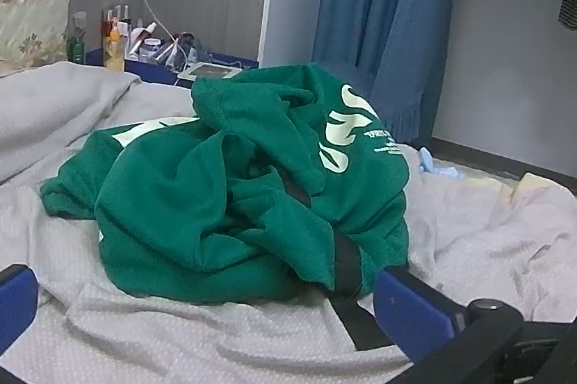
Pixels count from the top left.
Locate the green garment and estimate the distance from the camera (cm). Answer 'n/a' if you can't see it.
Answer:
(243, 199), 57.9 centimetres
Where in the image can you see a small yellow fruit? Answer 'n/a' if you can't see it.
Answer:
n/a
